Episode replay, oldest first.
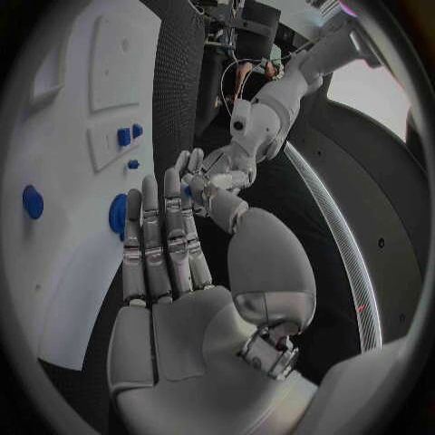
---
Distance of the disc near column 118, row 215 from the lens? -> 178 millimetres.
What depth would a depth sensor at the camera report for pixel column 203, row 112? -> 1072 millimetres.
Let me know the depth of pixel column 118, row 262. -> 202 millimetres.
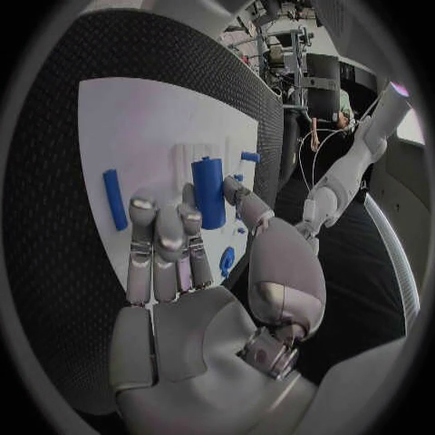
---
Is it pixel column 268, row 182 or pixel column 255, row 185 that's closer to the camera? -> Pixel column 255, row 185.
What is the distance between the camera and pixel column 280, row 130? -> 516 millimetres.
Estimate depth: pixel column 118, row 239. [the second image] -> 116 millimetres.
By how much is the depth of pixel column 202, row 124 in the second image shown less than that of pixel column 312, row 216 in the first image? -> 1137 millimetres.
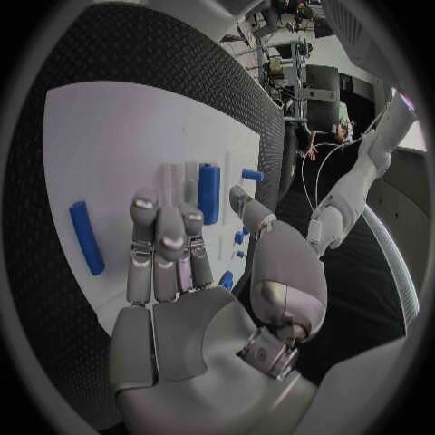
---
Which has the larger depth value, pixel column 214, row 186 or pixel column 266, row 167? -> Pixel column 266, row 167.
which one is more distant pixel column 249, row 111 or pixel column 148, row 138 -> Pixel column 249, row 111.
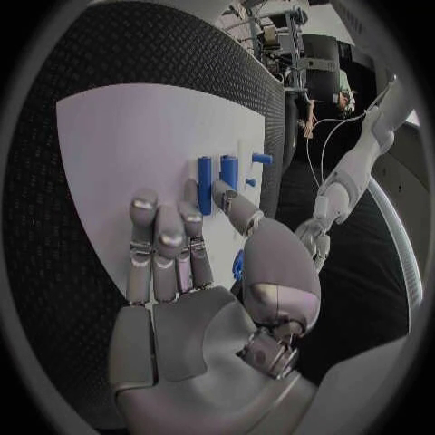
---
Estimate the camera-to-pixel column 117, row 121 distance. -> 63 millimetres.
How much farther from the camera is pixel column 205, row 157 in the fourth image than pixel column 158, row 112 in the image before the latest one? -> 44 millimetres.
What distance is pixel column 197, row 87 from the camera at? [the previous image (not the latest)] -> 123 millimetres.
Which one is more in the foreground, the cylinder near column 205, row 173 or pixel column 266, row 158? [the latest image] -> The cylinder near column 205, row 173.
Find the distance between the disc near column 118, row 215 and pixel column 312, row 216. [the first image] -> 1851 millimetres.
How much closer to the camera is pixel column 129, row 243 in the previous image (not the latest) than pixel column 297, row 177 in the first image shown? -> 1806 millimetres.
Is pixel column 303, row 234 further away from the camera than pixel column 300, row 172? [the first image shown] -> No.
